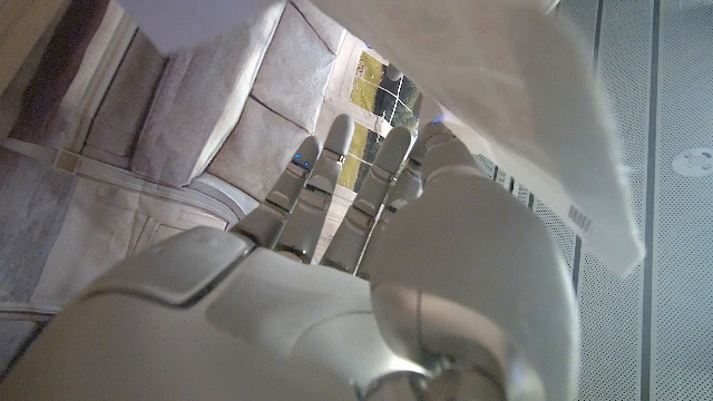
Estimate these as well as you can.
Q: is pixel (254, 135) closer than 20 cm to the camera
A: no
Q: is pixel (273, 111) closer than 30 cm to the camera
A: no
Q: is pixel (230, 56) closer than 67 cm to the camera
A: yes
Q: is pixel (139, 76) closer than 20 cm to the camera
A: no
